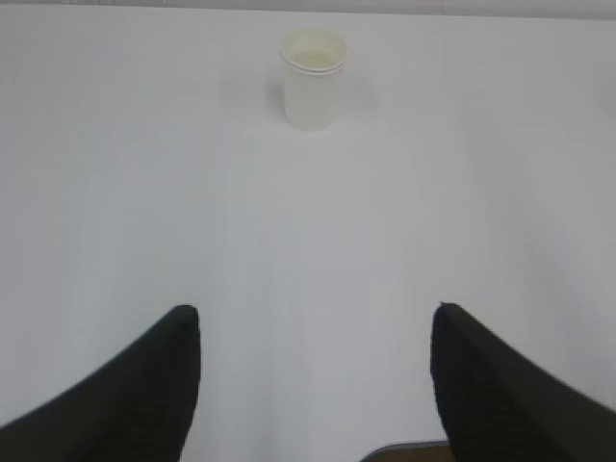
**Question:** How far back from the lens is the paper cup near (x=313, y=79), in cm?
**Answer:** about 46 centimeters

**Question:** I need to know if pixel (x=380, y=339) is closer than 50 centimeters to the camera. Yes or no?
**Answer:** yes

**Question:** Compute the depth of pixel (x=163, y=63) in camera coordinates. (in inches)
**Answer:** about 22 inches

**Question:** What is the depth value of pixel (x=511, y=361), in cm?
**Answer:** about 9 centimeters

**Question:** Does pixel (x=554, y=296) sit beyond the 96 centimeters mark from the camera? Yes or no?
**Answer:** no

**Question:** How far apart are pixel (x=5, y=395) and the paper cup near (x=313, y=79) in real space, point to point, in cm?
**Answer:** about 36 centimeters

